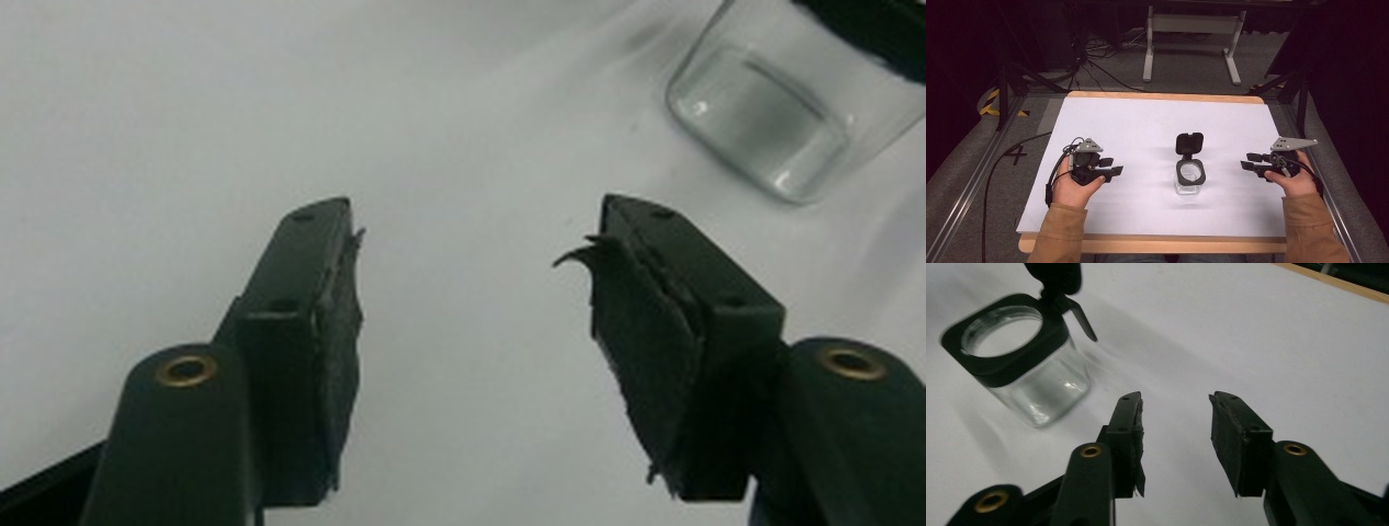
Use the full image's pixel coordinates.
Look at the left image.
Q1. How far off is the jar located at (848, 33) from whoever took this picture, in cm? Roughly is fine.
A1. approx. 21 cm

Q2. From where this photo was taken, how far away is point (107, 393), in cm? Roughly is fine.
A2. approx. 18 cm

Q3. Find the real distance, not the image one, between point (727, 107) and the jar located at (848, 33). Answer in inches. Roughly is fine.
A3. approx. 2 in

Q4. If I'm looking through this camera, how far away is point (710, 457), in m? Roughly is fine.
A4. approx. 0.08 m

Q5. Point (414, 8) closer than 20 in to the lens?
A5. yes

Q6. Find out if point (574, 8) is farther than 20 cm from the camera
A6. yes

